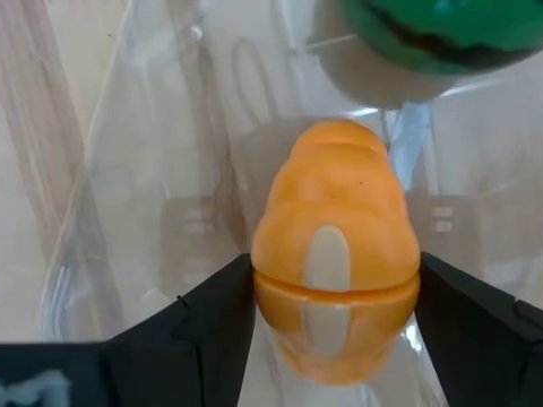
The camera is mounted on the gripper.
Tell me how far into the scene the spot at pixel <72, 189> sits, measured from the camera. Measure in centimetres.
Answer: Approximately 12.1 centimetres.
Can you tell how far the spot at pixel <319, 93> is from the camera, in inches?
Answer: Approximately 4.4 inches.
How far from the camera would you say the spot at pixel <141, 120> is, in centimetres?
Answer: Approximately 11.6 centimetres.
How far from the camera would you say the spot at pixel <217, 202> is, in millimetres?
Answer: Approximately 118 millimetres.
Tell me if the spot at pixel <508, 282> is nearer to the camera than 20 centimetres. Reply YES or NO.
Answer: YES.
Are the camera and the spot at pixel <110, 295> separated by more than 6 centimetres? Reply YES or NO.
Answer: YES.
